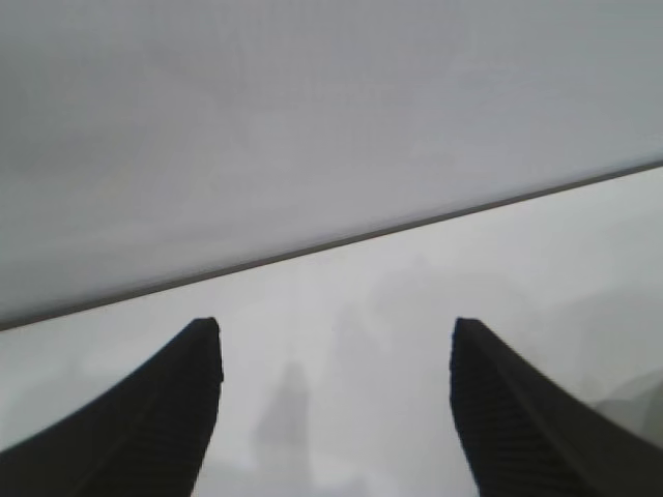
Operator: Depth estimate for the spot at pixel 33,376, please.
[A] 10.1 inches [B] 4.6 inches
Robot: A
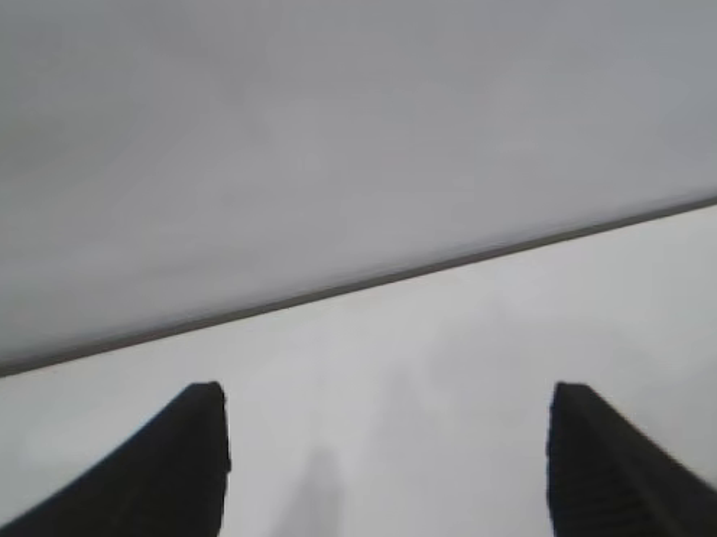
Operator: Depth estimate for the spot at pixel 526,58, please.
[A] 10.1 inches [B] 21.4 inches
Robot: A
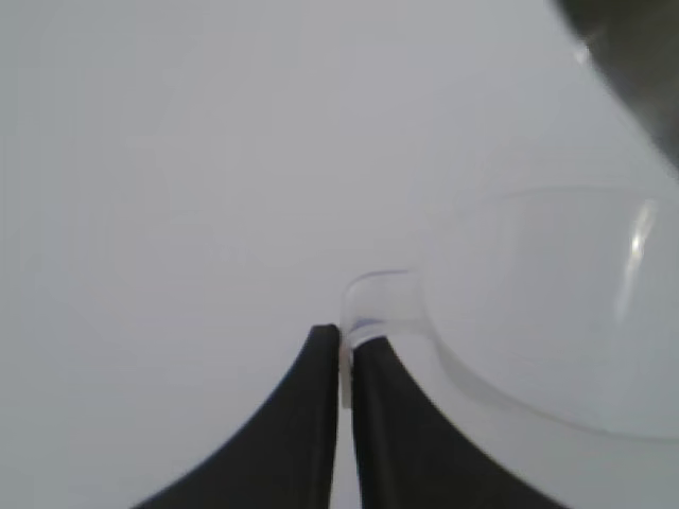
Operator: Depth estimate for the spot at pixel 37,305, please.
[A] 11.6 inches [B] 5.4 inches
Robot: A
